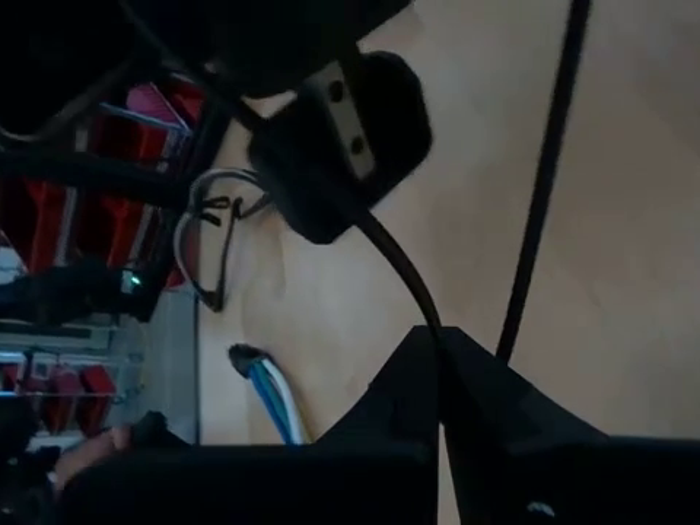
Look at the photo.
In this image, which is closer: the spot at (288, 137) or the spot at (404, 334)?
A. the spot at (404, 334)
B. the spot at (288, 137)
B. the spot at (288, 137)

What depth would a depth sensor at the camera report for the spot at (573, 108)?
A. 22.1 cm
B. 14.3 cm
B. 14.3 cm

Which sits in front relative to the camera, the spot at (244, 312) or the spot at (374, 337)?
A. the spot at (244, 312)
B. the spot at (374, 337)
B. the spot at (374, 337)

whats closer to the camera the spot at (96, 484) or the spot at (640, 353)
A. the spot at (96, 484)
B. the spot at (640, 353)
A. the spot at (96, 484)

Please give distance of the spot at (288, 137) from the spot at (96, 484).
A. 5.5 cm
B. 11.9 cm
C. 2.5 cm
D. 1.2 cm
B. 11.9 cm

